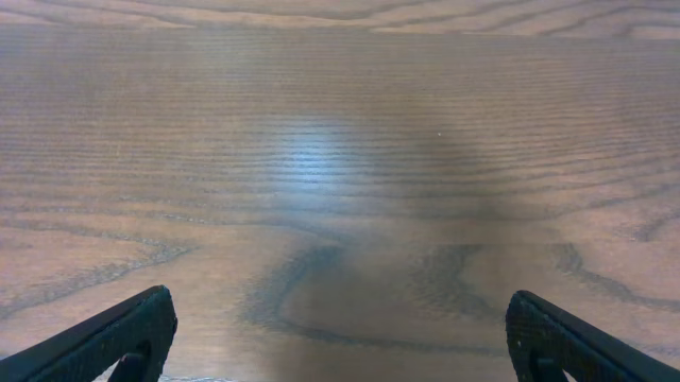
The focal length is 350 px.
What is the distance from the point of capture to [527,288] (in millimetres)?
182

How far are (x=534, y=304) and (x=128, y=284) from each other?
0.18 m

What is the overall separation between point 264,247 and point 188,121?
102 millimetres

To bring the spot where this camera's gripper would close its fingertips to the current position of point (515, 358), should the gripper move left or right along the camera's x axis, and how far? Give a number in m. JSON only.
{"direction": "right", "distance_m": 0.048}

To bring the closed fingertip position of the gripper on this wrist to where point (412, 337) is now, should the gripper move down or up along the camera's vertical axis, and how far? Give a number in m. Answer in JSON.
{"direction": "down", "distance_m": 0.038}

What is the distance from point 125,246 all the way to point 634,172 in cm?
31.1

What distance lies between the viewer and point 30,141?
211 millimetres

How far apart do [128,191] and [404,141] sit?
0.17m

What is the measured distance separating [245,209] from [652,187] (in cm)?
25.2

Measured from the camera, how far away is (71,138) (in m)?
0.21

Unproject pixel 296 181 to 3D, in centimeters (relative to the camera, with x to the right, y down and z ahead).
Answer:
(-2.4, -0.4, 20.6)

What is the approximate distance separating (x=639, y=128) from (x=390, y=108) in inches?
6.88

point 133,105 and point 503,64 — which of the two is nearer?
point 133,105

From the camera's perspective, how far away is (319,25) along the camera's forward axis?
0.897ft

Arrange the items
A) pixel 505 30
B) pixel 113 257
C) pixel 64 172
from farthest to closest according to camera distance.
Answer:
pixel 505 30
pixel 64 172
pixel 113 257

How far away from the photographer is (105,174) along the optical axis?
7.97 inches

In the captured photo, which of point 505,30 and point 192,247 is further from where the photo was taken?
point 505,30

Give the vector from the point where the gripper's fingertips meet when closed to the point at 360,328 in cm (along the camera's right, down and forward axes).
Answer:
(1.2, 3.3, 7.4)

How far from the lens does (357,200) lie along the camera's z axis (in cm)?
20.2

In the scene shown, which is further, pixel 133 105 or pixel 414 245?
pixel 133 105

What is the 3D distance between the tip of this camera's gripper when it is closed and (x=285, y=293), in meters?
0.09

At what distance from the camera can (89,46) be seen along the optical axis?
25.1 centimetres

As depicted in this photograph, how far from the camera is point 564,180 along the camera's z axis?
215 mm

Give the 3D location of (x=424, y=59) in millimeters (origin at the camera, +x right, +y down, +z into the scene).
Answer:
(66, -98, 261)

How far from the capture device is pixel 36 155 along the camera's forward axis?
206 millimetres

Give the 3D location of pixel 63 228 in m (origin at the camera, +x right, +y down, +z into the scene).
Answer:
(-0.149, 0.021, 0.185)

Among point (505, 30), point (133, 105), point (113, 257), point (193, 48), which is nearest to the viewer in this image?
point (113, 257)
